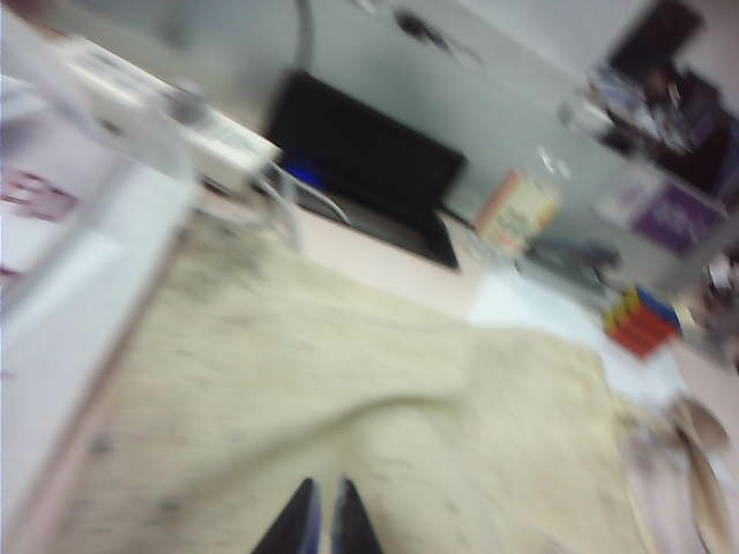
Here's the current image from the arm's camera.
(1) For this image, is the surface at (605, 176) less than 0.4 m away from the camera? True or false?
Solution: False.
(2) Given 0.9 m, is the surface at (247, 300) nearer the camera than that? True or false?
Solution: True.
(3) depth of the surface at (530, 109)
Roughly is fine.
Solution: Around 0.62 m.
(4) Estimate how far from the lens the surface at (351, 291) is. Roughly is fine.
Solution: The camera is 0.41 m from the surface at (351, 291).
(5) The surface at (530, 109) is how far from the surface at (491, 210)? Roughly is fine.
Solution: Around 0.13 m.
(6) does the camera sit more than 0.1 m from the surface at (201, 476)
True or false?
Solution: True.
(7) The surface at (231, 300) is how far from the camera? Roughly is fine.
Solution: The depth is 0.35 m.
